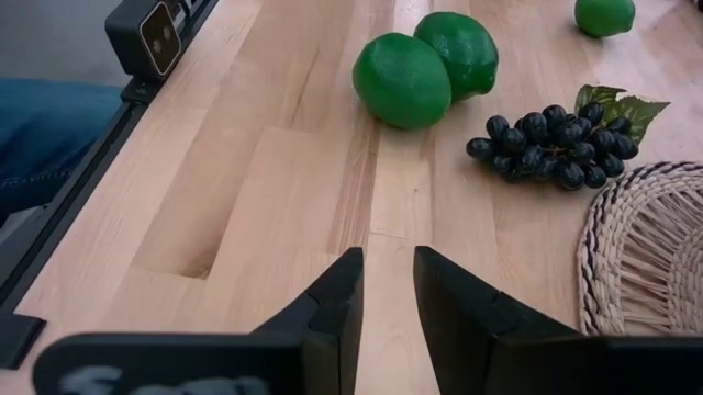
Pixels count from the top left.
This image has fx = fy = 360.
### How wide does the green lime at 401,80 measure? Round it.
0.08 m

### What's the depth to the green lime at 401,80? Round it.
0.26 m

